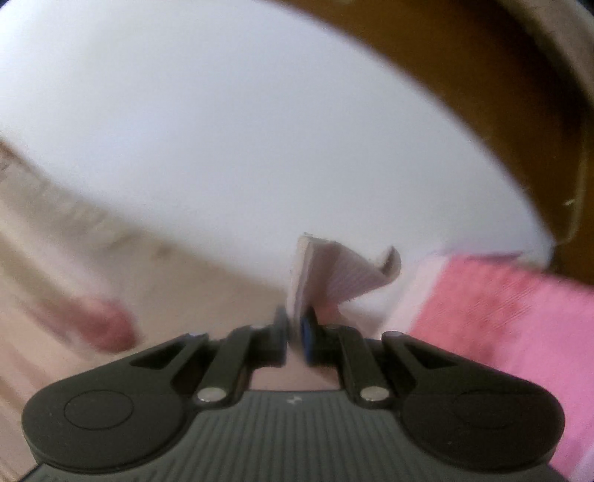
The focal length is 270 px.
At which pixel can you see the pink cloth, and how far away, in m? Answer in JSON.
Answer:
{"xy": [501, 326], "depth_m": 0.211}

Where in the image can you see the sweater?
(327, 274)

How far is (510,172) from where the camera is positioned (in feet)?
1.472

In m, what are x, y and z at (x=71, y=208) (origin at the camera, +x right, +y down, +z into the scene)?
(-0.366, -0.061, 0.346)

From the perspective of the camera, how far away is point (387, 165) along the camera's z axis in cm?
41.8

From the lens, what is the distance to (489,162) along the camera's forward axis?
1.453ft

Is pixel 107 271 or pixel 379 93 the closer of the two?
pixel 107 271

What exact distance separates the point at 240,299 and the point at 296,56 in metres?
0.399

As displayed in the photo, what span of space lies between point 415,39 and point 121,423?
2.118 ft

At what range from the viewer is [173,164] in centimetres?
37.8

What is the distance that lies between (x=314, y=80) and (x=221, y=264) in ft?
1.061

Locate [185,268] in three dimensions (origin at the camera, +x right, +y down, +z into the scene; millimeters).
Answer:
(-152, 32, 374)

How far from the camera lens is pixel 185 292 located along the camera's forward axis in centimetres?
37.5

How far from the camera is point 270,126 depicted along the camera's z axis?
15.34 inches

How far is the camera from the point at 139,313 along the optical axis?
1.185 ft

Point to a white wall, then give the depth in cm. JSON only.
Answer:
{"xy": [241, 129], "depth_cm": 38.5}

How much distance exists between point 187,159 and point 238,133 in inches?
3.38

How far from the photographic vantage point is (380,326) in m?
0.421
